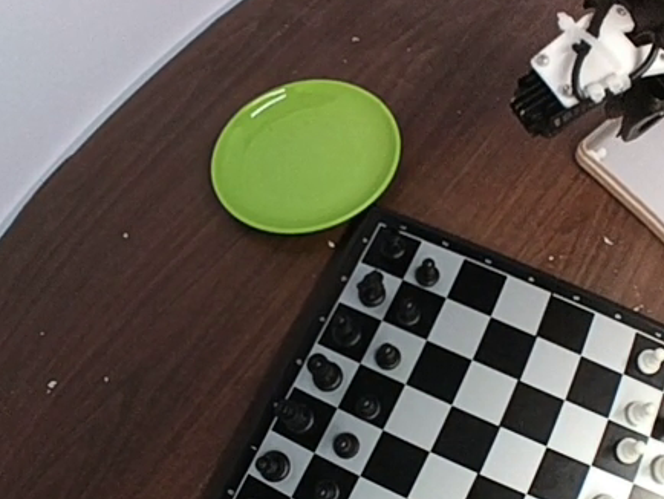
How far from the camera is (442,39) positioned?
1.514ft

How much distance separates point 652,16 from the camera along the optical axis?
0.23 metres

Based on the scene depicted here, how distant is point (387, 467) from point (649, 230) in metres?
0.26

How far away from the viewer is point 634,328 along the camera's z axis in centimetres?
29.7

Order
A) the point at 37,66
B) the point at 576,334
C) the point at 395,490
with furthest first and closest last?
the point at 37,66 > the point at 576,334 > the point at 395,490

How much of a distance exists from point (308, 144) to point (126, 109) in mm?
213

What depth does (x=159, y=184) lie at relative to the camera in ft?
1.43

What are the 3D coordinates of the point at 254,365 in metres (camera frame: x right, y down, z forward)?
(-0.054, 0.079, 0.347)

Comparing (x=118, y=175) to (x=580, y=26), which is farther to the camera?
(x=118, y=175)

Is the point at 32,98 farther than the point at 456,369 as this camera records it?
Yes

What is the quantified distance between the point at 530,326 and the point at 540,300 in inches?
0.78

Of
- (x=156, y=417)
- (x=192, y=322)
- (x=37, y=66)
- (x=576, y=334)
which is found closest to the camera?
(x=576, y=334)

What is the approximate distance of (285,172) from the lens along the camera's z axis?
407mm

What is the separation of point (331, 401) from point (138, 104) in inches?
14.18

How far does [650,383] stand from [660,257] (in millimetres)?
104

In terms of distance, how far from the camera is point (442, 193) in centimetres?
38.4

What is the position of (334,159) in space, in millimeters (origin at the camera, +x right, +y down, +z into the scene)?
(2, -71, 405)

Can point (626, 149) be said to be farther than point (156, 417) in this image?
Yes

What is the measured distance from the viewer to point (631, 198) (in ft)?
1.14

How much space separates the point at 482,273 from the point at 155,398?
246 mm

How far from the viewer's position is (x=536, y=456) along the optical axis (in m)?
0.27

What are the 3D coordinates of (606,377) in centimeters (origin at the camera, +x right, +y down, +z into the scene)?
(17.4, 7.8, 28.7)

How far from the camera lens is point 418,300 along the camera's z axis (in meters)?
0.33
